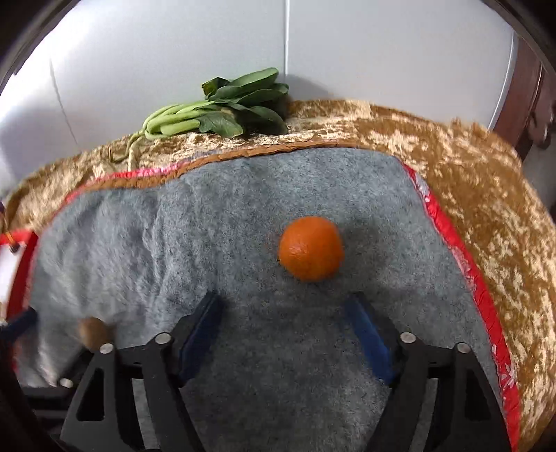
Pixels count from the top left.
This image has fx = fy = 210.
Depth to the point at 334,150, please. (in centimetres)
15.0 centimetres.
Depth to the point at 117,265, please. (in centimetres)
12.5 centimetres.
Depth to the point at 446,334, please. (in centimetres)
8.4 centimetres.
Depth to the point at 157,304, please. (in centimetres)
10.7 centimetres.
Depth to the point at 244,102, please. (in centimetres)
18.9 centimetres.
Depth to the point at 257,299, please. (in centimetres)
10.9 centimetres.
